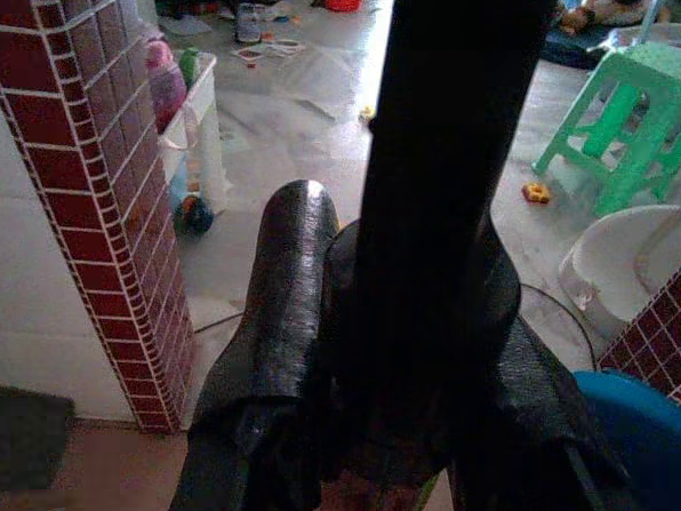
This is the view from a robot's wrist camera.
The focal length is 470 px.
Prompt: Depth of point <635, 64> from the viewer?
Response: about 929 millimetres

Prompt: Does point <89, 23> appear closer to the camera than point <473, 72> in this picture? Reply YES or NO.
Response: NO

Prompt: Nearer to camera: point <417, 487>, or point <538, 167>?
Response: point <417, 487>

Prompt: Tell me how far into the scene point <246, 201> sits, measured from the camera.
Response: about 943 millimetres

